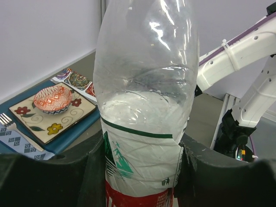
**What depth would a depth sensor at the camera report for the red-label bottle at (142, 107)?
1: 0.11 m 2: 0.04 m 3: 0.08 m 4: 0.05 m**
3

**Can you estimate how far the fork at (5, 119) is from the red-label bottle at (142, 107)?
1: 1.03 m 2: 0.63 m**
2

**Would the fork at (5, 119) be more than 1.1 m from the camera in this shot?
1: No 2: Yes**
1

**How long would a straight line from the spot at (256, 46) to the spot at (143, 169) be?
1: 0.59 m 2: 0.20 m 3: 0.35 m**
3

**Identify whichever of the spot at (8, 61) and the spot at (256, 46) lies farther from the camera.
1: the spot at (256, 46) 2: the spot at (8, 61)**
2

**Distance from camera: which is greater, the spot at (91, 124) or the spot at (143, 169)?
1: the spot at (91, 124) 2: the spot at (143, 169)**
1

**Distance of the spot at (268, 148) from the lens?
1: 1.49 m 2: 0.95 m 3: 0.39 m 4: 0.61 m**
4

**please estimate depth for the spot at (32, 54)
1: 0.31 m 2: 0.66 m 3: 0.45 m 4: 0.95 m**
2

